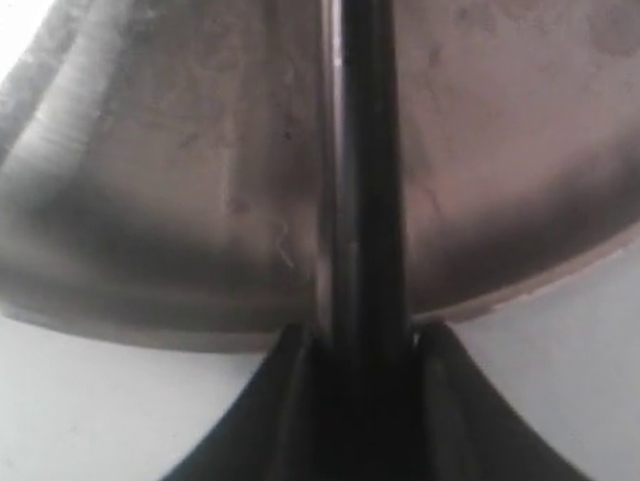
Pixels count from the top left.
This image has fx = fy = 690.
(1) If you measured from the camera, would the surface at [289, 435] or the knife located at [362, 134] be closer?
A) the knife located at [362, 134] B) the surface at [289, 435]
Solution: B) the surface at [289, 435]
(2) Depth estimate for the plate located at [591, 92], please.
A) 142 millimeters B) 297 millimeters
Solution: A) 142 millimeters
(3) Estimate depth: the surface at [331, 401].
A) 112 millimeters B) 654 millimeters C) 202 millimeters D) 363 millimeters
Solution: A) 112 millimeters
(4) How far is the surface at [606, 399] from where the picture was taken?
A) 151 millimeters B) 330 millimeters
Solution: A) 151 millimeters
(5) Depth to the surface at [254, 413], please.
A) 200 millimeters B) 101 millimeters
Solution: B) 101 millimeters
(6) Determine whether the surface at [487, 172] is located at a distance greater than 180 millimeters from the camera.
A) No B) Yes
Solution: A) No
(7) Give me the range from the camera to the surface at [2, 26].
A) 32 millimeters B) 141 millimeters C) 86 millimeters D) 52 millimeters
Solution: B) 141 millimeters
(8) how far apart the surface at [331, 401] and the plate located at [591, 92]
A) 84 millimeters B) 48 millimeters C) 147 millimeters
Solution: A) 84 millimeters
